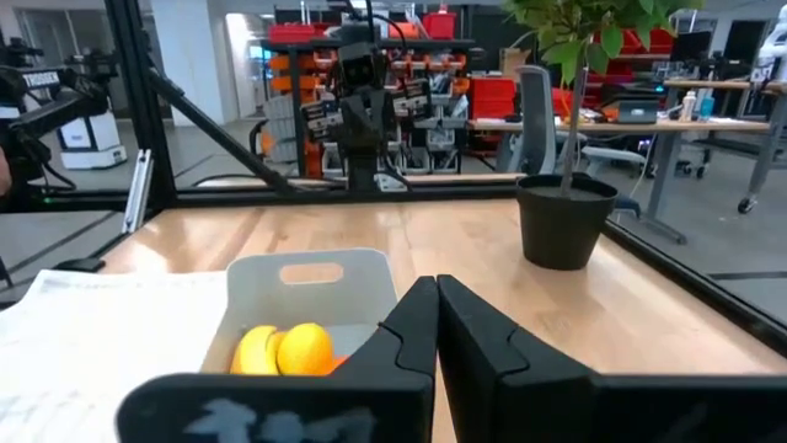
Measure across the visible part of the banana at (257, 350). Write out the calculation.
Physical size ≈ 3.1 cm
Opposite edges: (237, 347), (276, 353)
Apparent size = √((276 - 237)² + (353 - 347)²) = 39 px
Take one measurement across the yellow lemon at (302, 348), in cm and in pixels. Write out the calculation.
Physical size ≈ 4.1 cm
Opposite edges: (278, 348), (331, 348)
Apparent size = 331 - 278 = 53 px
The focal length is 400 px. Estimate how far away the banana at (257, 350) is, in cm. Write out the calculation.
Distance from the camera = focal length · physical size / apparent size = 400 · 3.1 / 39 = 31.8 cm
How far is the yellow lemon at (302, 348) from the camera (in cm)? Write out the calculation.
Distance from the camera = focal length · physical size / apparent size = 400 · 4.1 / 53 = 30.9 cm
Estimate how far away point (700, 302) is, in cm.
44.7
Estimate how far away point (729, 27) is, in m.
3.802
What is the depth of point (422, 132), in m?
2.315
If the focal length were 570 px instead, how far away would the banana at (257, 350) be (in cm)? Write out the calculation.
Distance from the camera = focal length · physical size / apparent size = 570 · 3.1 / 39 = 45.3 cm
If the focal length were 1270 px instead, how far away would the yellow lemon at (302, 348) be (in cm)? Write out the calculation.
Distance from the camera = focal length · physical size / apparent size = 1270 · 4.1 / 53 = 98.2 cm
